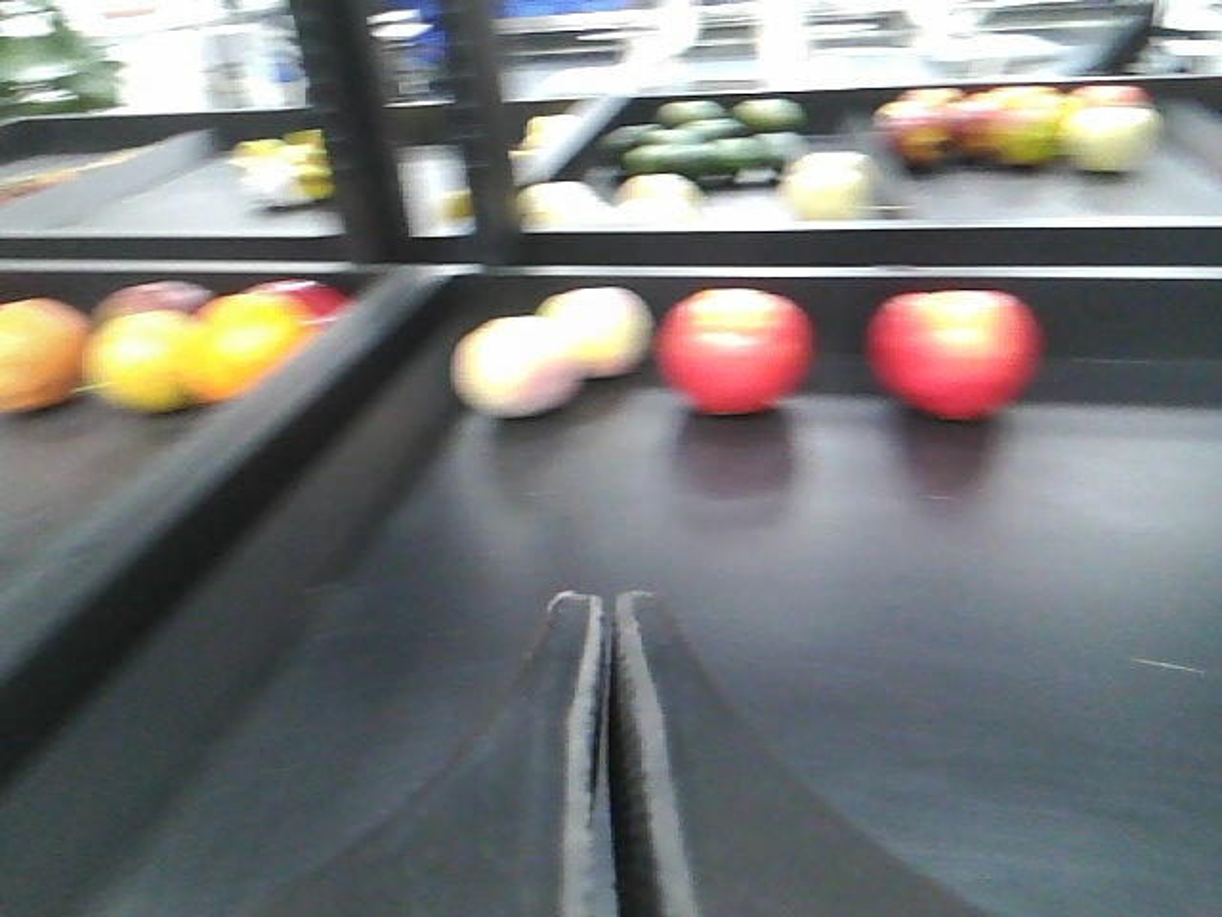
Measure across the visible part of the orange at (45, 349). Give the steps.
Physical size ≈ 9.3 cm
Endpoints: (45, 298), (45, 405)
Size in pixels = 405 - 298 = 107 px
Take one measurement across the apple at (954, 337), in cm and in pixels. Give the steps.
Physical size ≈ 9.3 cm
Endpoints: (954, 291), (954, 419)
Size in pixels = 419 - 291 = 128 px
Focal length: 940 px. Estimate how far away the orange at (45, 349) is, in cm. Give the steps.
Distance from the camera = focal length · physical size / size in pixels = 940 · 9.3 / 107 = 81.7 cm
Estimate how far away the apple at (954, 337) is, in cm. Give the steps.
Distance from the camera = focal length · physical size / size in pixels = 940 · 9.3 / 128 = 68.3 cm
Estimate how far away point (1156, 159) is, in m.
1.28
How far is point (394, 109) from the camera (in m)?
0.88
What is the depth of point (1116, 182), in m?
1.19
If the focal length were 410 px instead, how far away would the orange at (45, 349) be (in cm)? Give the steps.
Distance from the camera = focal length · physical size / size in pixels = 410 · 9.3 / 107 = 35.6 cm
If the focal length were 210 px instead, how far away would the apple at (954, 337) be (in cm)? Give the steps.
Distance from the camera = focal length · physical size / size in pixels = 210 · 9.3 / 128 = 15.3 cm
